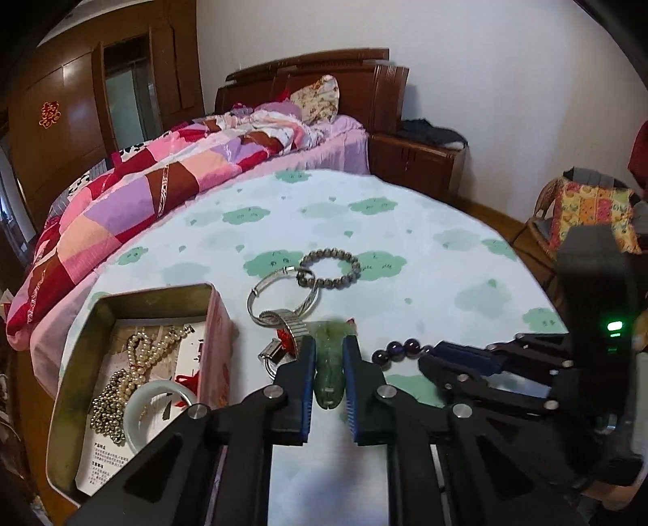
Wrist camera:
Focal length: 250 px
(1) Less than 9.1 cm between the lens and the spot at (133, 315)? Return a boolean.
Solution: false
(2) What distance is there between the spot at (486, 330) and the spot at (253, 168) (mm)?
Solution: That's roughly 1006 mm.
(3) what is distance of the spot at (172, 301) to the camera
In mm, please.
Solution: Estimated at 197 mm.
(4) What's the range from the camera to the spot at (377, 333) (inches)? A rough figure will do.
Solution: Close to 8 in.
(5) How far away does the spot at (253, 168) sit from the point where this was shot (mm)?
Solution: 933 mm or so.
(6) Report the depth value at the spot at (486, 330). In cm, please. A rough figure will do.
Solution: Roughly 19 cm.
